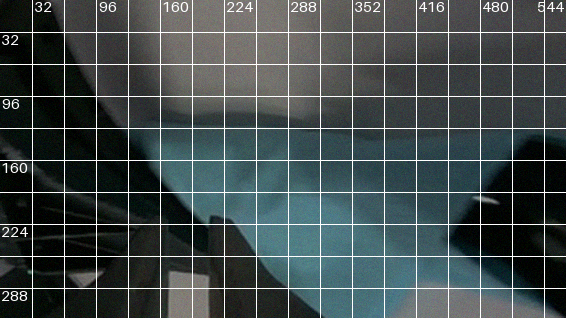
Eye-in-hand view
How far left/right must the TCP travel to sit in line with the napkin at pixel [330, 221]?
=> Right 37 millimetres
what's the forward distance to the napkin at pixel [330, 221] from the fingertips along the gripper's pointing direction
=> Around 16 millimetres
